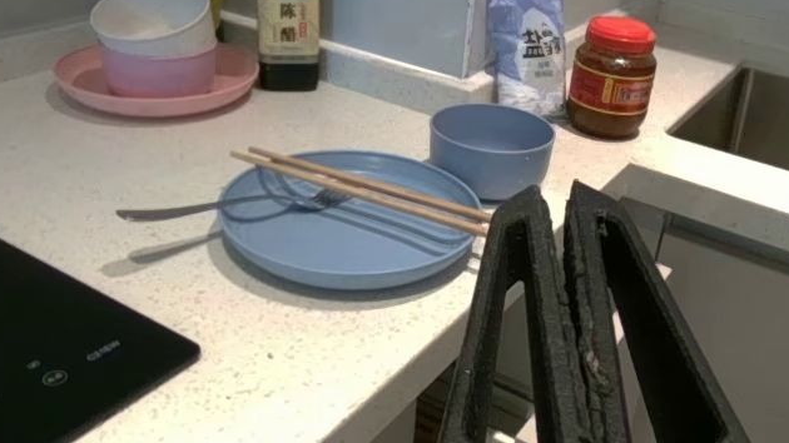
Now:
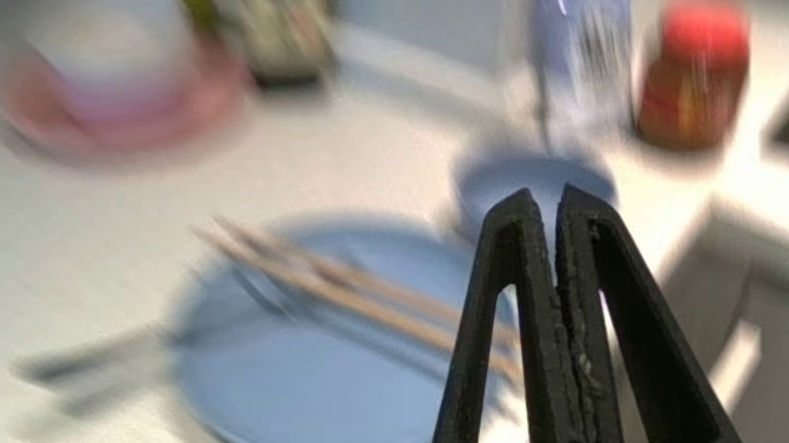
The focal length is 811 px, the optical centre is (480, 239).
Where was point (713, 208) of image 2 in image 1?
[634, 171]
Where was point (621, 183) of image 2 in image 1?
[559, 148]
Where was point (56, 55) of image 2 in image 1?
[110, 32]
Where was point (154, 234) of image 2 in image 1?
[190, 166]
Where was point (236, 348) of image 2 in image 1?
[265, 227]
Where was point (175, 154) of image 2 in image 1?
[200, 120]
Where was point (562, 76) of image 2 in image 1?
[512, 70]
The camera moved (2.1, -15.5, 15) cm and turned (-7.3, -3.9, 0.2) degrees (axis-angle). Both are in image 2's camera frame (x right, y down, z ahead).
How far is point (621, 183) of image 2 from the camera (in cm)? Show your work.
In image 1: (559, 148)
Lens distortion: small
Corrected for the turn = (559, 148) rotated by (7.3, 3.9, -0.2) degrees = (617, 39)
Shift in y = 39 - 183 = -144 px
Pixels from centre = 39 - 239 = -200 px
Depth = (focal length * move down - pixels from centre * move ahead) / shift = (811 * (-15.5) - (-200) * 15) / (-144) = (-12570.5 - (-3000)) / (-144) = -9570.5 / (-144) = 66.5 cm
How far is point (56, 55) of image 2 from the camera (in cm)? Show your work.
In image 1: (110, 32)
Lens distortion: small
Corrected for the turn = (110, 32) rotated by (7.3, 3.9, -0.2) degrees = (160, -73)
Shift in y = -73 - 55 = -128 px
Pixels from centre = -73 - 239 = -312 px
Depth = (focal length * move down - pixels from centre * move ahead) / shift = (811 * (-15.5) - (-312) * 15) / (-128) = (-12570.5 - (-4680)) / (-128) = -7890.5 / (-128) = 61.6 cm
